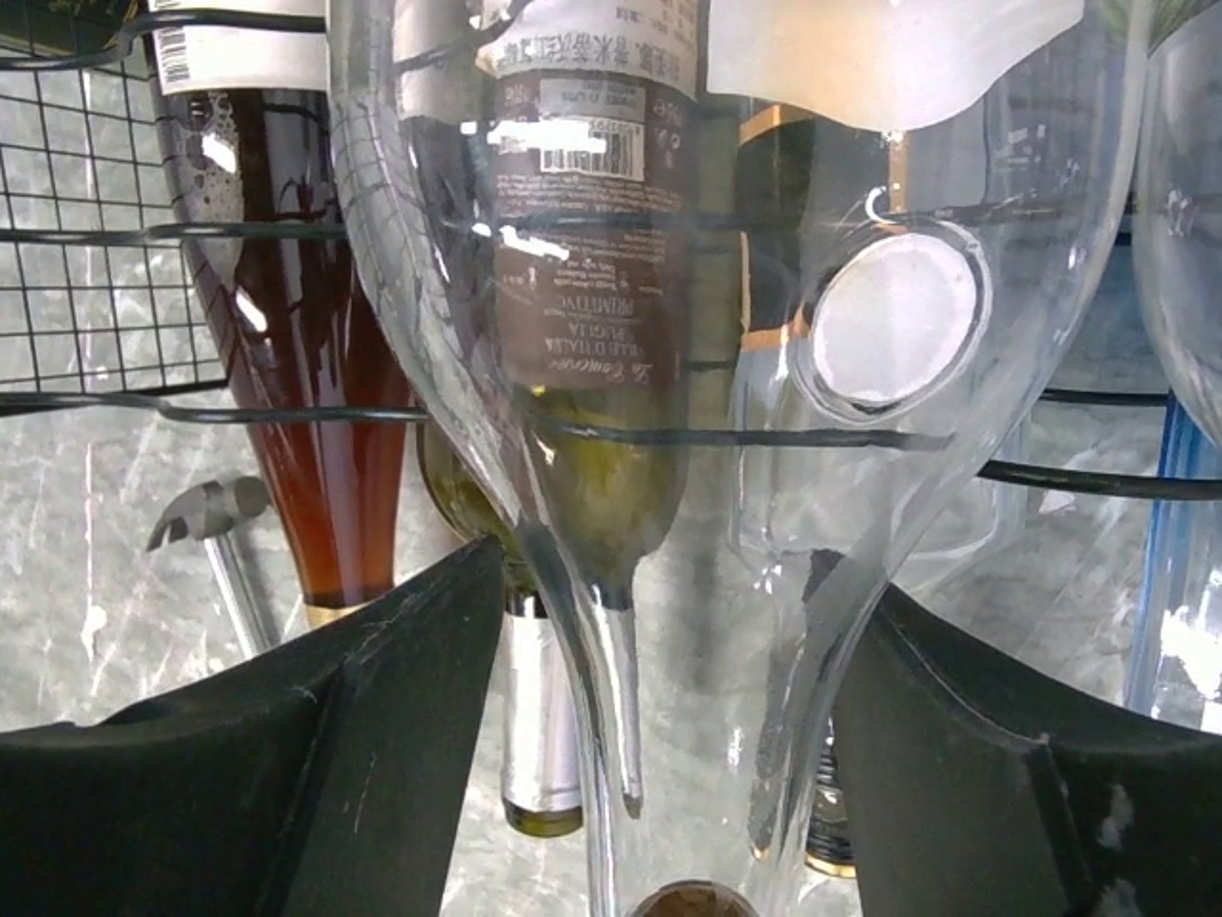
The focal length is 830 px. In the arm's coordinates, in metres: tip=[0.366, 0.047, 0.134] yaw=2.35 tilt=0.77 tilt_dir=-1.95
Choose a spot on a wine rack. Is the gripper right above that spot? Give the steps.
Wine rack: at (27, 300)
Spot straight below the gripper: (813, 446)
Offset right in the picture ≈ -0.369 m
Offset up in the picture ≈ 0.047 m
Picture right, in the arm's axes = (cos(yaw), sin(yaw)) = (cos(2.35), sin(2.35)) = (-0.703, 0.711)
Picture up, in the arm's axes = (-sin(yaw), cos(yaw)) = (-0.711, -0.703)
Move = offset right × picture right + offset up × picture up = -0.369 × (-0.703, 0.711) + 0.047 × (-0.711, -0.703) = (0.226, -0.295) m
New position = tip + move = (0.366, 0.047) + (0.226, -0.295) = (0.592, -0.248) m
Distance to move = √(0.226² + (-0.295)²) = 0.372 m
Lined up (within 0.02 m)? 0.372 ≥ 0.02, so no
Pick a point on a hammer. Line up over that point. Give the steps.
Hammer: at (218, 505)
Spot straight below the gripper: (813, 446)
Offset right in the picture ≈ -0.247 m
Offset up in the picture ≈ -0.038 m
Picture right, in the arm's axes = (cos(yaw), sin(yaw)) = (cos(2.35), sin(2.35)) = (-0.703, 0.711)
Picture up, in the arm's axes = (-sin(yaw), cos(yaw)) = (-0.711, -0.703)
Move = offset right × picture right + offset up × picture up = -0.247 × (-0.703, 0.711) + (-0.038) × (-0.711, -0.703) = (0.201, -0.149) m
New position = tip + move = (0.366, 0.047) + (0.201, -0.149) = (0.567, -0.102) m
Distance to move = √(0.201² + (-0.149)²) = 0.250 m
Lined up to begin with (within 0.02 m)? 0.250 ≥ 0.02, so no
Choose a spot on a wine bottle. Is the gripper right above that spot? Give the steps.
Wine bottle: at (241, 77)
Spot straight below the gripper: (813, 446)
Offset right in the picture ≈ -0.136 m
Offset up in the picture ≈ 0.104 m
Picture right, in the arm's axes = (cos(yaw), sin(yaw)) = (cos(2.35), sin(2.35)) = (-0.703, 0.711)
Picture up, in the arm's axes = (-sin(yaw), cos(yaw)) = (-0.711, -0.703)
Move = offset right × picture right + offset up × picture up = -0.136 × (-0.703, 0.711) + 0.104 × (-0.711, -0.703) = (0.022, -0.170) m
New position = tip + move = (0.366, 0.047) + (0.022, -0.170) = (0.388, -0.123) m
Distance to move = √(0.022² + (-0.170)²) = 0.171 m
Lined up (within 0.02 m)? 0.171 ≥ 0.02, so no
